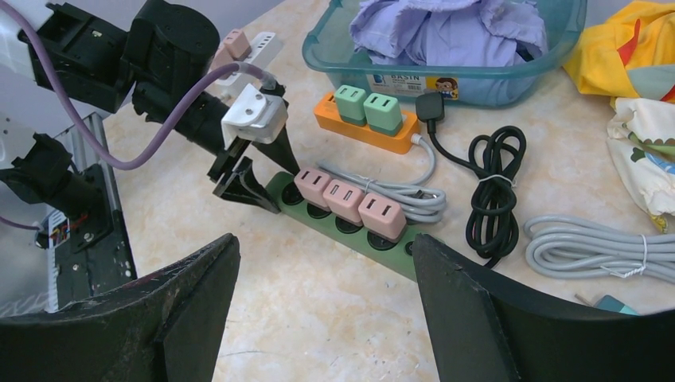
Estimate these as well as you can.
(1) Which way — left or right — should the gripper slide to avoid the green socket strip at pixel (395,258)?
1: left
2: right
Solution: 1: left
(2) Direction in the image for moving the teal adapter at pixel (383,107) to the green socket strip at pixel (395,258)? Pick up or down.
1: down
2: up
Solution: 1: down
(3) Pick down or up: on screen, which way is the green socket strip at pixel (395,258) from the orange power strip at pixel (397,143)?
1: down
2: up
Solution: 1: down
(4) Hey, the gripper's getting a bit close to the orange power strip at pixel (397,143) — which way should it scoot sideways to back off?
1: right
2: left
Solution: 2: left
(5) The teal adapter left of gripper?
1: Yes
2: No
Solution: 2: No
